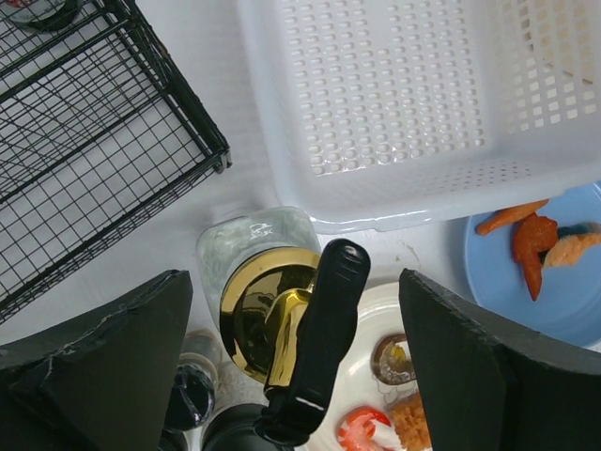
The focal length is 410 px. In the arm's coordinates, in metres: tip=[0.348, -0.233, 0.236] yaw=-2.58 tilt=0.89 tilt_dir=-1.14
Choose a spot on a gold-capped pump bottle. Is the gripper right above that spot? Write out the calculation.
Gold-capped pump bottle: pixel (282, 288)
Where the gripper would land: (293, 280)
Gap right in the picture: about -0.010 m
Gap up in the picture: about 0.004 m
Picture right, in the arm's axes = (cos(yaw), sin(yaw)) = (cos(-2.58), sin(-2.58)) = (-0.846, -0.533)
Picture up, in the arm's axes = (-sin(yaw), cos(yaw)) = (0.533, -0.846)
Move = gap right * picture right + gap up * picture up = -0.010 * (-0.846, -0.533) + 0.004 * (0.533, -0.846) = (0.011, 0.002) m
New position = tip + move = (0.348, -0.233) + (0.011, 0.002) = (0.359, -0.231) m
Length of the move = sqrt(0.011^2 + 0.002^2) = 0.011 m
Lined up (within 0.02 m)? 0.011 < 0.02, so yes
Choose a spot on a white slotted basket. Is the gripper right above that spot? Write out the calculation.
White slotted basket: pixel (442, 103)
Where the gripper would land: (293, 280)
Gap right in the picture: about 0.170 m
Gap up in the picture: about 0.139 m
Picture right, in the arm's axes = (cos(yaw), sin(yaw)) = (cos(-2.58), sin(-2.58)) = (-0.846, -0.533)
Picture up, in the arm's axes = (-sin(yaw), cos(yaw)) = (0.533, -0.846)
Move = gap right * picture right + gap up * picture up = 0.170 * (-0.846, -0.533) + 0.139 * (0.533, -0.846) = (-0.070, -0.208) m
New position = tip + move = (0.348, -0.233) + (-0.070, -0.208) = (0.278, -0.441) m
Length of the move = sqrt((-0.070)^2 + (-0.208)^2) = 0.219 m
Lined up (within 0.02 m)? 0.219 >= 0.02, so no
